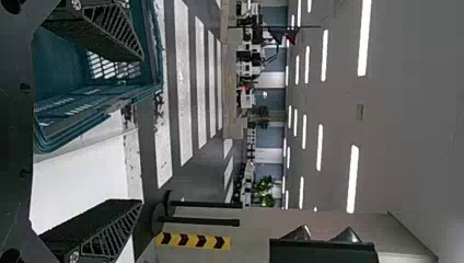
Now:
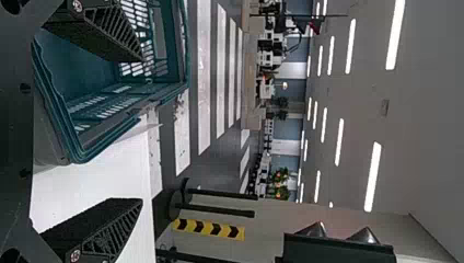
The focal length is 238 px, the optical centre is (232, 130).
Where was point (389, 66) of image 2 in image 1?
[360, 72]
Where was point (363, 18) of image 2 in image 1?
[335, 27]
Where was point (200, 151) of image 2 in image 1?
[183, 163]
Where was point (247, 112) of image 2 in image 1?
[229, 121]
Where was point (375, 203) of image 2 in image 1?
[357, 204]
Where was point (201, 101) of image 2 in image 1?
[182, 112]
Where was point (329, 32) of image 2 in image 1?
[305, 42]
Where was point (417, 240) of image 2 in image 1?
[397, 237]
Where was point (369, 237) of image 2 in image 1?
[352, 236]
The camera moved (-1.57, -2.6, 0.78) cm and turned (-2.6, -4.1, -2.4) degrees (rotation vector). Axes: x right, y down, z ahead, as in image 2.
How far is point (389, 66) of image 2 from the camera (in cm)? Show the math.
Match in image 1: (360, 72)
Lens distortion: small
Corrected for the turn = (360, 72) rotated by (2.6, 4.1, 2.4) degrees = (387, 64)
Parallax in x = 387 − 389 = -2 px, too small to triangulate
Depth ≈ 359.5 cm
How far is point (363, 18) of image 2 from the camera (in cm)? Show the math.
Match in image 1: (335, 27)
Lens distortion: small
Corrected for the turn = (335, 27) rotated by (2.6, 4.1, 2.4) degrees = (363, 15)
Parallax in y = 15 − 18 = -3 px, too small to triangulate
Depth ≈ 491.9 cm
